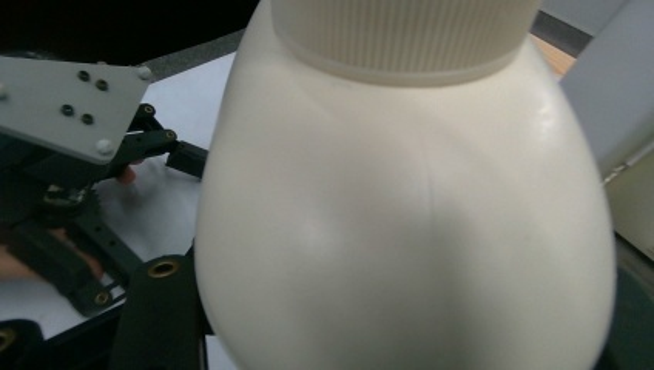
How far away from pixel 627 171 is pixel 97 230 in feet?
0.862

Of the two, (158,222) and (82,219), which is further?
(158,222)

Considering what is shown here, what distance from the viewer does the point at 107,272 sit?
179mm

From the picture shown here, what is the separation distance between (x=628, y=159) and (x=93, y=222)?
0.264 metres

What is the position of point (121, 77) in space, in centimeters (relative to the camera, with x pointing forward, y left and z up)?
(15.9, 9.8, 5.2)

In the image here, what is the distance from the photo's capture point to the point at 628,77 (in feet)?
0.453

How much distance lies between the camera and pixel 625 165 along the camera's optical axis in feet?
0.504

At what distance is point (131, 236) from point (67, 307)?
0.057 metres

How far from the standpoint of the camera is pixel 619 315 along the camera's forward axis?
6.4 centimetres

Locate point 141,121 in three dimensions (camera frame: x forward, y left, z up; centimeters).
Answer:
(23.5, 13.0, 4.6)

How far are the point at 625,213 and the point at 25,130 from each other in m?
0.262

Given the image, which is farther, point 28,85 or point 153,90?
point 153,90

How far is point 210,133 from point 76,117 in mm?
164

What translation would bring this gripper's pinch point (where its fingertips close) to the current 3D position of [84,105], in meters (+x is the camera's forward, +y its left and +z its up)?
(0.029, 0.112, 0.042)

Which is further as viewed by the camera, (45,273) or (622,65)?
(45,273)

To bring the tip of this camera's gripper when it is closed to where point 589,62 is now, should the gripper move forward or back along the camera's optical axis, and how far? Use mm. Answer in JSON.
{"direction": "forward", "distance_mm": 37}

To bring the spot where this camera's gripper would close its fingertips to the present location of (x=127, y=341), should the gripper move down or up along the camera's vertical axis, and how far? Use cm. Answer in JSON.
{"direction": "down", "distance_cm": 2.0}

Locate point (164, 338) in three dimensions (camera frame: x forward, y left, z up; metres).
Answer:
(0.060, 0.029, -0.028)

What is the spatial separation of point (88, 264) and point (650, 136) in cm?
26.7

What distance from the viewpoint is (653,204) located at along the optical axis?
0.491 ft

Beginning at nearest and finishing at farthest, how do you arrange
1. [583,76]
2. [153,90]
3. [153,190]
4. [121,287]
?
[583,76] < [121,287] < [153,190] < [153,90]

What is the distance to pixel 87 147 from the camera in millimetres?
135

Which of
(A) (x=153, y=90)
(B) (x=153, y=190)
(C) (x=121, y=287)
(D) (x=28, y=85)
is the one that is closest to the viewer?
(D) (x=28, y=85)

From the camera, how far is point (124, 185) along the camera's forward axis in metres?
0.269

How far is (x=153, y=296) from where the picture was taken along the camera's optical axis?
0.070 metres

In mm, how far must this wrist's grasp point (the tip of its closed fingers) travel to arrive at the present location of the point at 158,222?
197

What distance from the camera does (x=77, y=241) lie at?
6.85 inches
